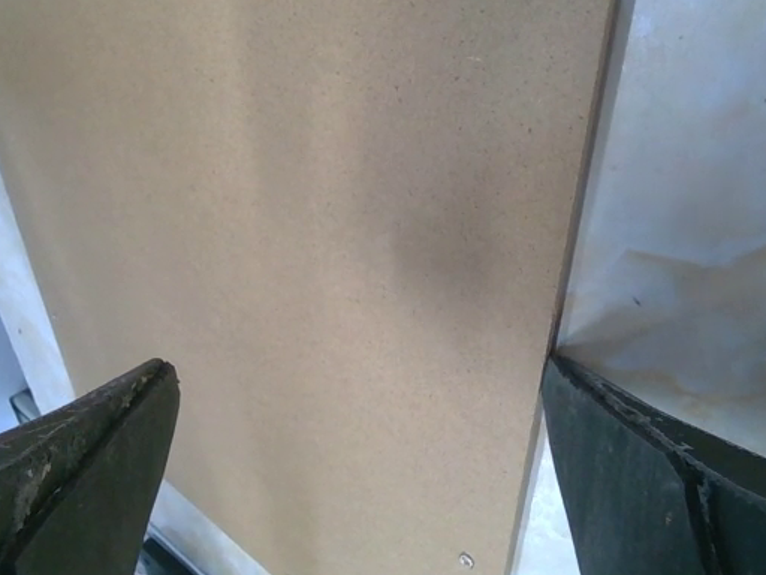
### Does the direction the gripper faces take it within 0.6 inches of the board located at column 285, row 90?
no

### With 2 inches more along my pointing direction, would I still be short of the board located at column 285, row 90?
yes

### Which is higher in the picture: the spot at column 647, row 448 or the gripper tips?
the gripper tips

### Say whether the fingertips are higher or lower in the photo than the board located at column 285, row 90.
lower

